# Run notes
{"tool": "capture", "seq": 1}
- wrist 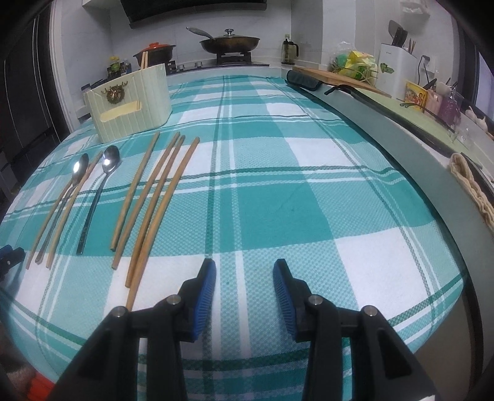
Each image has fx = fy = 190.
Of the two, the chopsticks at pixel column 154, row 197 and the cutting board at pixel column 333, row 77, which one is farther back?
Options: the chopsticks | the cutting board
the cutting board

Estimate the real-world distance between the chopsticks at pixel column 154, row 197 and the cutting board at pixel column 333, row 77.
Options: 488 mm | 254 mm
488 mm

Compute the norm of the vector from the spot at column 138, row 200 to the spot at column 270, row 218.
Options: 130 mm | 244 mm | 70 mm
130 mm

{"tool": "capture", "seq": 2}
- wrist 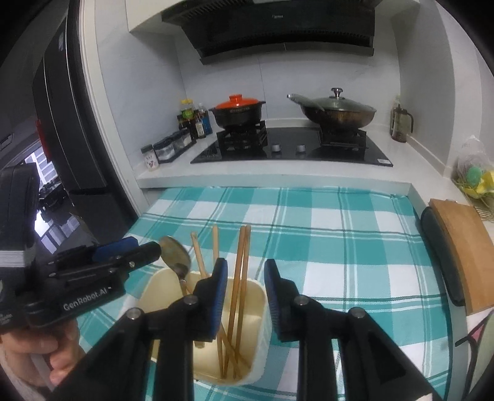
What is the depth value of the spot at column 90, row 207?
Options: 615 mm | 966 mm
966 mm

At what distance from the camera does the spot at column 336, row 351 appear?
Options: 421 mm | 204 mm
204 mm

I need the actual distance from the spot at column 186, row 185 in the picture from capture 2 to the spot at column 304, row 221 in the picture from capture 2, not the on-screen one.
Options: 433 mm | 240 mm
433 mm

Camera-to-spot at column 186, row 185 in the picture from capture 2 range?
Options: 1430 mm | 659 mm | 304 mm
659 mm

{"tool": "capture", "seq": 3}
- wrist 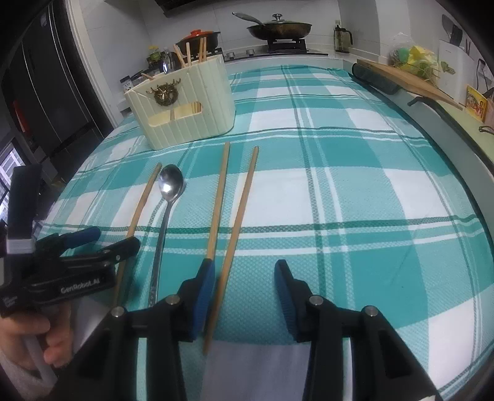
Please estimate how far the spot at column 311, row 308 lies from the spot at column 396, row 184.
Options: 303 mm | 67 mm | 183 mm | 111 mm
183 mm

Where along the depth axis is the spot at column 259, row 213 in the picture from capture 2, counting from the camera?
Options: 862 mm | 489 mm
489 mm

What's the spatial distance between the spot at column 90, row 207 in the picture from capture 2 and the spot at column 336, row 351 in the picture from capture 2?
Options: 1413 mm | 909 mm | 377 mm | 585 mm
1413 mm

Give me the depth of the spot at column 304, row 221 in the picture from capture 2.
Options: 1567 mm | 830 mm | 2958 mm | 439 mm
439 mm

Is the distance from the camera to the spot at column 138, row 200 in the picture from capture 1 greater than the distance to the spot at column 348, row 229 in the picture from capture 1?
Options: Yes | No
Yes

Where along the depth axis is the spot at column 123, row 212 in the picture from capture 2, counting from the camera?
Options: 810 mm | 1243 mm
810 mm

